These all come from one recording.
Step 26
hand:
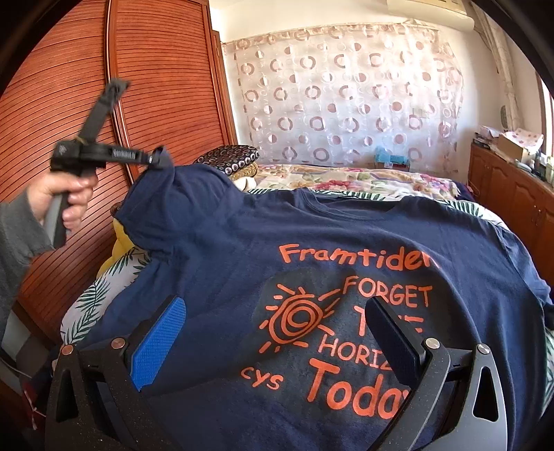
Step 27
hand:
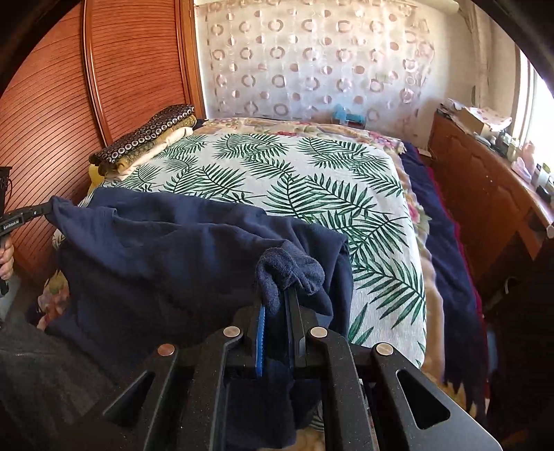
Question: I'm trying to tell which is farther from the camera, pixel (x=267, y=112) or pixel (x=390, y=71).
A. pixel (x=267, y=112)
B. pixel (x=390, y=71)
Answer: A

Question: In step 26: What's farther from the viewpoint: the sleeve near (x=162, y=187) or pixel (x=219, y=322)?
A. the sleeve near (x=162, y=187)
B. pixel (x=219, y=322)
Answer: A

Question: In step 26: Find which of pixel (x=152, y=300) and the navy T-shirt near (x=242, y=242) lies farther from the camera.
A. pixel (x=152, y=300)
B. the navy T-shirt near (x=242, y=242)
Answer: B

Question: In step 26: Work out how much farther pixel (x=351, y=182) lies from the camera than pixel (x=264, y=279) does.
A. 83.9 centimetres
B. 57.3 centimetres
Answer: A

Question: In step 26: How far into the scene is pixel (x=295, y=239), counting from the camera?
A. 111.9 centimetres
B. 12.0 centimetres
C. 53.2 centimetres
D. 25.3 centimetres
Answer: D

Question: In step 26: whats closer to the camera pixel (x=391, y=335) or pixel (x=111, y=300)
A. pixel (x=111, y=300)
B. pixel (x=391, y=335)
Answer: B

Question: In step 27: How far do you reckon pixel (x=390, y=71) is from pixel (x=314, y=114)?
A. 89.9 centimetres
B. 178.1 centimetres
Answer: A

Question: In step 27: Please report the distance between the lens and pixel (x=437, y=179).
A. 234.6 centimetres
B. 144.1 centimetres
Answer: B

